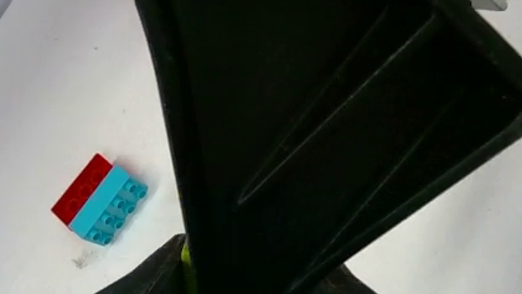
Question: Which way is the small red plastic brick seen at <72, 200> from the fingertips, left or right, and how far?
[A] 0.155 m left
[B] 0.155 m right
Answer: [A] 0.155 m left

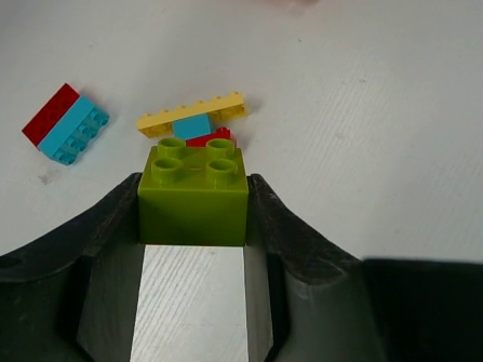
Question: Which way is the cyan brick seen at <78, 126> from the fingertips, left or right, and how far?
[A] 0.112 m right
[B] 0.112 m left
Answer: [B] 0.112 m left

